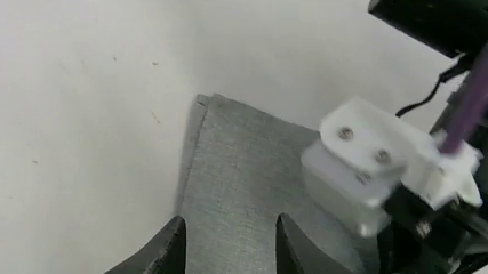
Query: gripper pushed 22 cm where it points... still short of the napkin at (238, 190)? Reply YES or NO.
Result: NO
